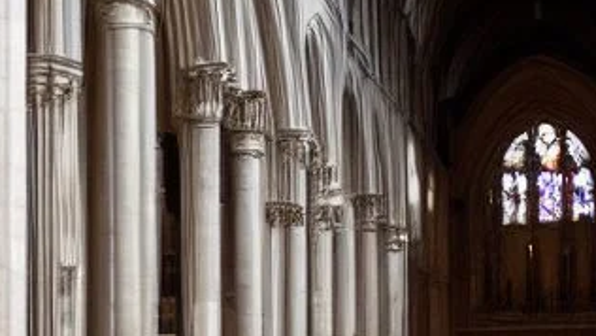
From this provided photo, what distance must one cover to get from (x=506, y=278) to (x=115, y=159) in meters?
49.3

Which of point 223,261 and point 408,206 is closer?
point 223,261

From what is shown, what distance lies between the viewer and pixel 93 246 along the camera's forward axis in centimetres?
2565

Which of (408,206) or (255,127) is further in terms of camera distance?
(408,206)

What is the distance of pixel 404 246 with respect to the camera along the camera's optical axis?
151 feet

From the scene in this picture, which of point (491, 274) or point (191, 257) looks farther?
point (491, 274)

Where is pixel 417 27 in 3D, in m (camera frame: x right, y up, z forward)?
(3.39, 3.97, 52.52)

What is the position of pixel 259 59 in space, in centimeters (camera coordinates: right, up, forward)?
(-55, 155, 2648)

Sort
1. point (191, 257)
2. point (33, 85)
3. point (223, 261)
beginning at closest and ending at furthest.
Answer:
point (33, 85) < point (191, 257) < point (223, 261)

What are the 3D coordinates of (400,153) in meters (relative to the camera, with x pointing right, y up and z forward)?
(2.61, 0.36, 47.13)

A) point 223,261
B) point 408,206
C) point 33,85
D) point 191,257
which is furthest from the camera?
point 408,206

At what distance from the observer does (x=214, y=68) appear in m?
23.3

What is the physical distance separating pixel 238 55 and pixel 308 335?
919 centimetres

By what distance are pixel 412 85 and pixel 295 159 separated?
2213cm

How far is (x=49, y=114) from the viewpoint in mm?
15485

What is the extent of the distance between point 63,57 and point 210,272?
7320mm

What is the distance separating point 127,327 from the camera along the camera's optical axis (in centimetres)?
1855

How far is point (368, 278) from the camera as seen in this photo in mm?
40146

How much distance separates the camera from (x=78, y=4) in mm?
17412

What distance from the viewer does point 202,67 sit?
76.5 feet

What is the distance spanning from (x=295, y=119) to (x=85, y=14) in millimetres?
4176

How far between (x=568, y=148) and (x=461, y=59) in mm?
5669

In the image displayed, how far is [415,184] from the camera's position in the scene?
5150 cm
